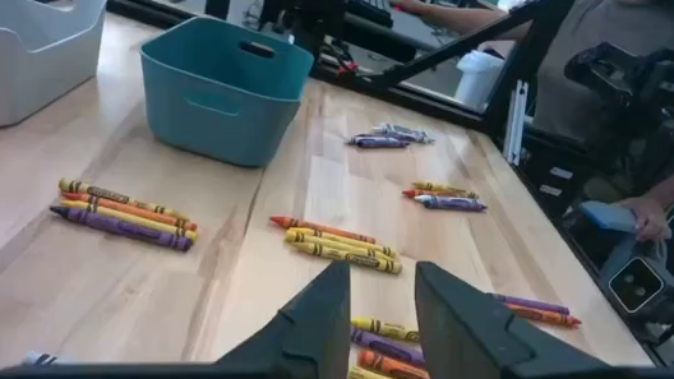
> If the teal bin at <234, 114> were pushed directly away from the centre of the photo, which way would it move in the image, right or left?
Left.
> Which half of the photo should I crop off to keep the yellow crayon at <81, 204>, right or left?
Right.
